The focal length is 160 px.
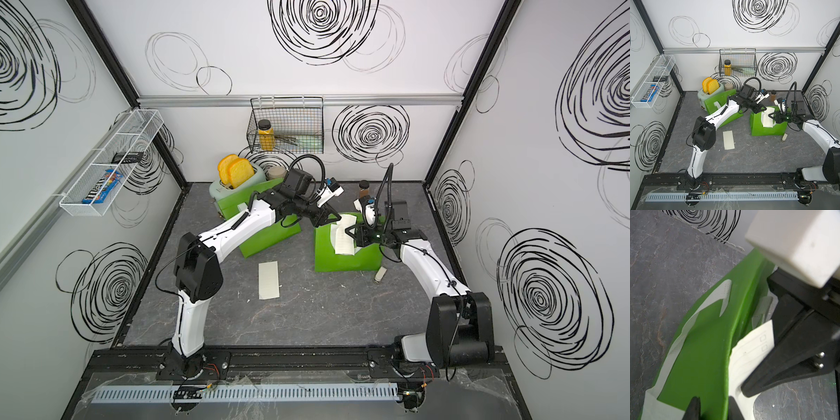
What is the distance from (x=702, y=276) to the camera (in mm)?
408

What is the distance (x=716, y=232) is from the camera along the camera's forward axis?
1.761 ft

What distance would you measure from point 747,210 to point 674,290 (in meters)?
0.308

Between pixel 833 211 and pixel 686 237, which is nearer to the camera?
pixel 833 211

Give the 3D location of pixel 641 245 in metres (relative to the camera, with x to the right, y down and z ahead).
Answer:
(-0.235, -0.162, 0.371)

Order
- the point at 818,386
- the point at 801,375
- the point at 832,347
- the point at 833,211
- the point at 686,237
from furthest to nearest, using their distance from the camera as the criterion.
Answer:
the point at 686,237 → the point at 818,386 → the point at 801,375 → the point at 832,347 → the point at 833,211

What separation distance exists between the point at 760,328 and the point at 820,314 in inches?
1.63

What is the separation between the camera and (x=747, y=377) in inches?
5.10

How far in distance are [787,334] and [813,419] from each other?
1.063 feet

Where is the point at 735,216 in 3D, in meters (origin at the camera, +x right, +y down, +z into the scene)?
(-0.002, -0.278, 0.488)

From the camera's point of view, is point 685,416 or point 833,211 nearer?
point 833,211

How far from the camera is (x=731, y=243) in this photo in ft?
1.822

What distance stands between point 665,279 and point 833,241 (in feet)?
1.187

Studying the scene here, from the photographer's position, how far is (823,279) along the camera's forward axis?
0.071 m

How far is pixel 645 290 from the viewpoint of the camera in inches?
12.85

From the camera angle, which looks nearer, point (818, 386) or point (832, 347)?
point (832, 347)

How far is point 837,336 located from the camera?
0.108m

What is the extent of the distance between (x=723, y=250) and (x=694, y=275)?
0.136m

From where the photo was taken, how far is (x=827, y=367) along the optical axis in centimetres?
14.2

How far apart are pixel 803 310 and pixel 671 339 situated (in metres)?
0.256

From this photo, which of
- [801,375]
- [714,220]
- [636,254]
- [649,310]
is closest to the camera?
[801,375]

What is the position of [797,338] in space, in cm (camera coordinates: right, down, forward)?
(4.1, 1.5, 11.7)

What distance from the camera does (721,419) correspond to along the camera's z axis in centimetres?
7.6
